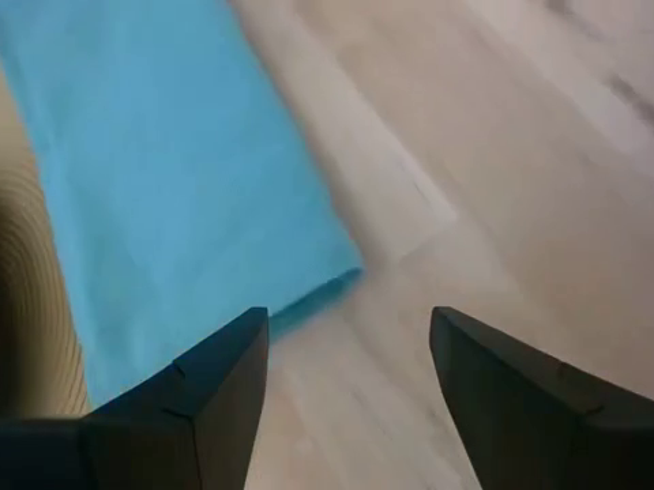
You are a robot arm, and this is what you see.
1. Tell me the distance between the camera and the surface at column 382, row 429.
0.147 m
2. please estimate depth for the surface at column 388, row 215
0.151 m
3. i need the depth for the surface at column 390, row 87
0.153 m
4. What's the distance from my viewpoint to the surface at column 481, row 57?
0.141 m
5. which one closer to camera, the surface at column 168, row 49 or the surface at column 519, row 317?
The surface at column 519, row 317
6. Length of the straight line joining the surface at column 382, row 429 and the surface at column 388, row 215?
0.071 m
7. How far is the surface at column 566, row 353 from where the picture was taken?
0.126 m
